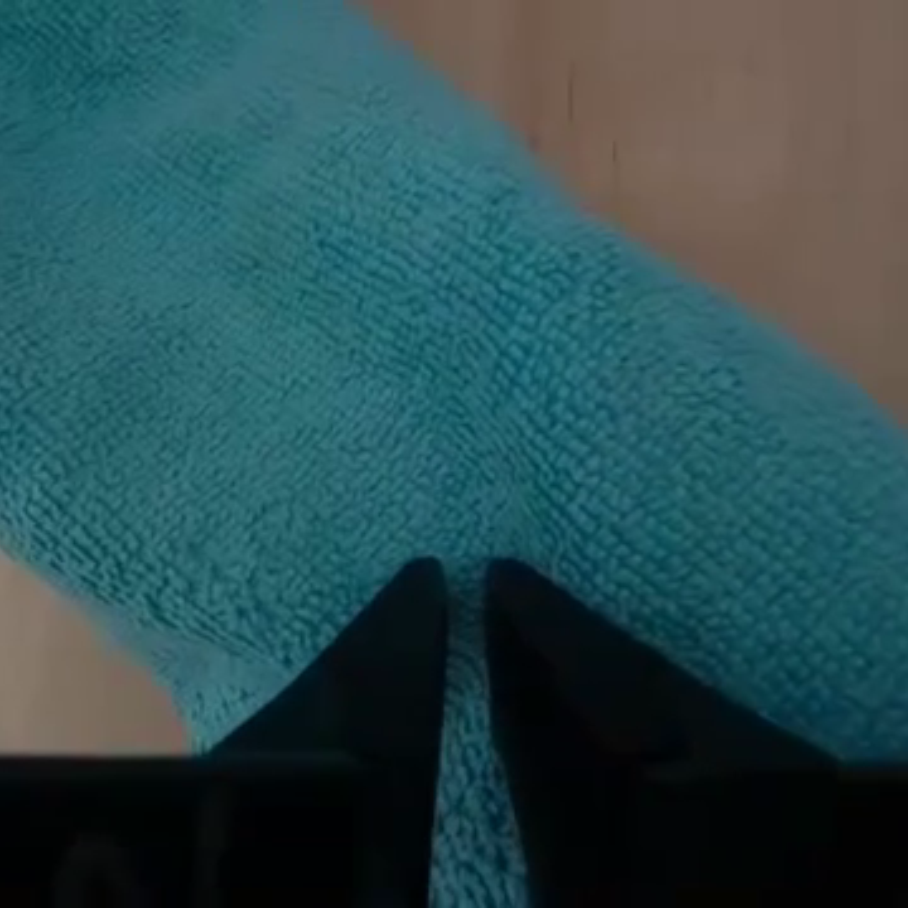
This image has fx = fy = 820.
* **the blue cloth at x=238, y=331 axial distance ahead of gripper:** 3 cm.
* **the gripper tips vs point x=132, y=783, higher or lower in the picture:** Higher.
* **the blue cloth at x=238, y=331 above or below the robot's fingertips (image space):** Above.
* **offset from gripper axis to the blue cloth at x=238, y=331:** Left: 4 cm, up: 3 cm.
